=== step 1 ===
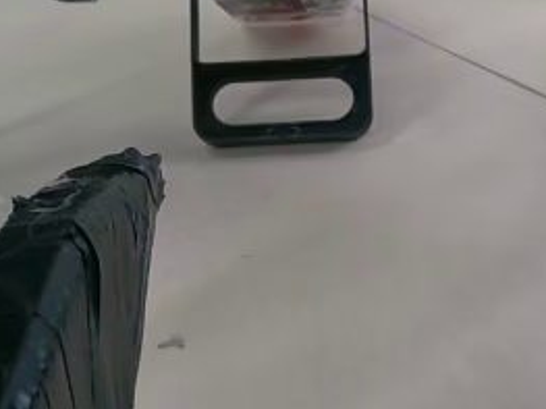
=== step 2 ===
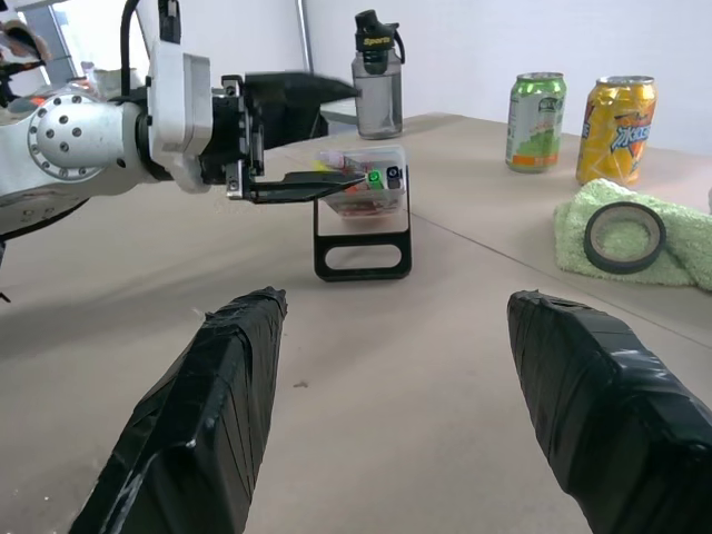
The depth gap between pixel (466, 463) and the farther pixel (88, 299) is one hundred sixty-one millimetres.
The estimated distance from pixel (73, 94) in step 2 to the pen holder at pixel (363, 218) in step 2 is two hundred nine millimetres.
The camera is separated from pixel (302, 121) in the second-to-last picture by three hundred thirty-five millimetres.
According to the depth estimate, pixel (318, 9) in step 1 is three hundred sixty-two millimetres from the camera.
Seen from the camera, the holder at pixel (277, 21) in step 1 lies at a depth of three hundred seventy-nine millimetres.
